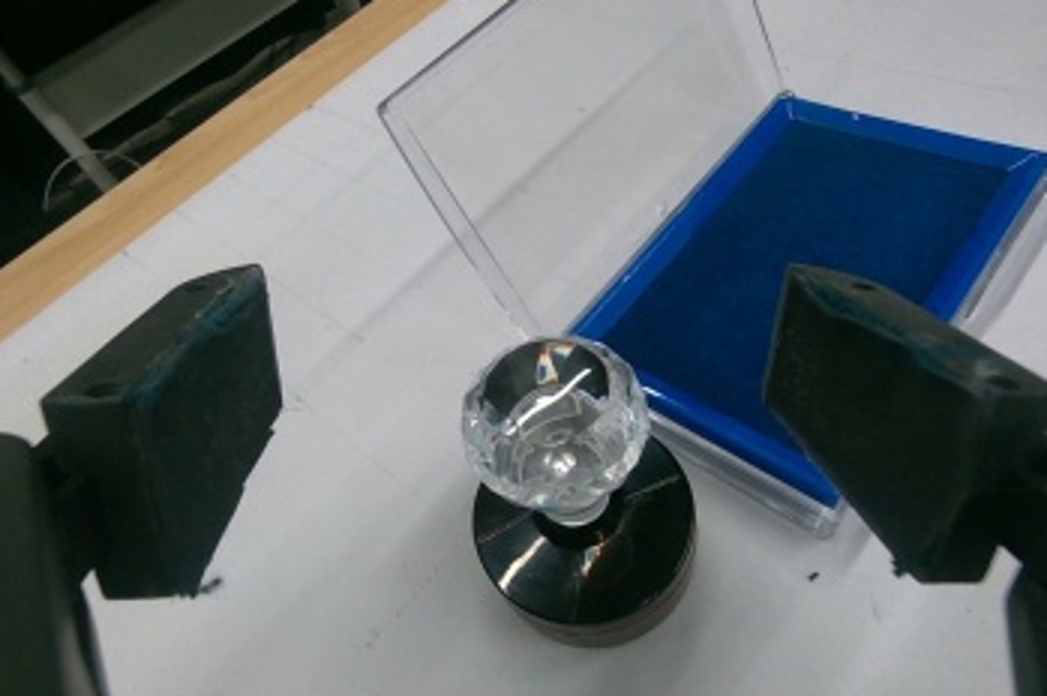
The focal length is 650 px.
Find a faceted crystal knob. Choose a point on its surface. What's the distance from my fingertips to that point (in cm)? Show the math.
Where the fingertips would meet: at (518, 317), depth: about 10.8 cm
Faceted crystal knob: at (556, 427), depth: about 11.7 cm
Forward = object depth - fingertip depth = 11.7 - 10.8 = 0.9 cm
Right of the fingertips: about 0.7 cm
Down from the fingertips: about 1.9 cm
Straight-line distance = sqrt(forward^2 + right^2 + down^2) = sqrt(0.9^2 + 0.7^2 + 1.9^2) = 2.2 cm
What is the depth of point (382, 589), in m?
0.18
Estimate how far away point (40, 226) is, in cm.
145.4
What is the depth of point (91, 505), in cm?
6.8
